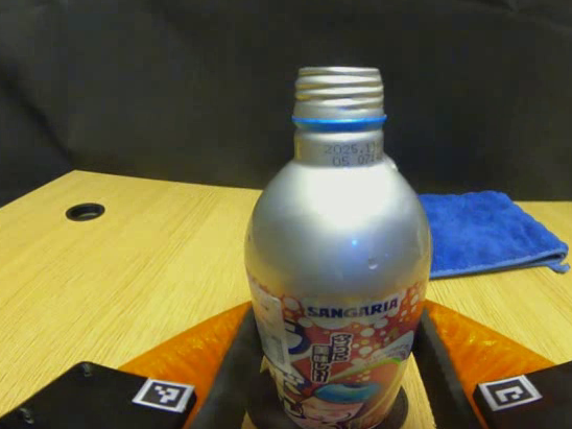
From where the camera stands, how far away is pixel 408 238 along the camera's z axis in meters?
0.088

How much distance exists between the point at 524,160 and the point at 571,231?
5.58 inches

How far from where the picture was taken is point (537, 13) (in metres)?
0.248

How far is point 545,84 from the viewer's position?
308 millimetres

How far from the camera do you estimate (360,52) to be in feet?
1.058

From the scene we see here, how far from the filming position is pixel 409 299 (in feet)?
0.310

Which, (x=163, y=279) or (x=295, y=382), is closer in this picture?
(x=295, y=382)

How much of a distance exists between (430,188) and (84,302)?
1.419ft

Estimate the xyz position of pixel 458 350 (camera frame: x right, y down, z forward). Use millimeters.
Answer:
(55, 55, 93)

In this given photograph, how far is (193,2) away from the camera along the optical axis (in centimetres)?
30.9

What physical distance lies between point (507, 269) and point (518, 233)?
75 millimetres

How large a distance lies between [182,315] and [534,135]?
1.601 ft

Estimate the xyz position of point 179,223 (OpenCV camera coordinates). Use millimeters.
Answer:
(-124, 15, 373)

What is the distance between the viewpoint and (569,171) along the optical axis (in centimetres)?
39.6

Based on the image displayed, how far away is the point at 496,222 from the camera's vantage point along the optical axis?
0.337m

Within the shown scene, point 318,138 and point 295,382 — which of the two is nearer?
point 318,138

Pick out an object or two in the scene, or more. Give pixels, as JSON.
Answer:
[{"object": "silver water bottle", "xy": [337, 251]}]

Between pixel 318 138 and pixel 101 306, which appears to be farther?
pixel 101 306
